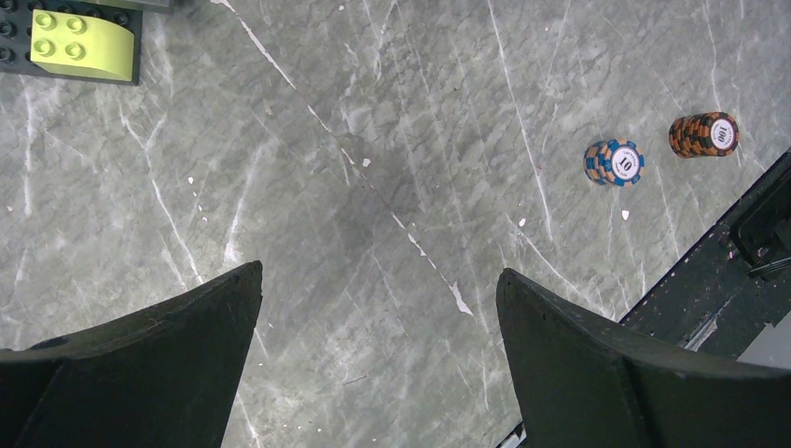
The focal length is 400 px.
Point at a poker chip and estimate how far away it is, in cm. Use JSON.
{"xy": [704, 133], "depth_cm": 35.4}
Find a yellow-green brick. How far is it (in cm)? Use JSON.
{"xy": [80, 46], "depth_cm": 24.5}
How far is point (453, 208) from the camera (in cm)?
33.2
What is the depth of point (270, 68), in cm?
29.9
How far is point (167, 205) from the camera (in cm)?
28.4
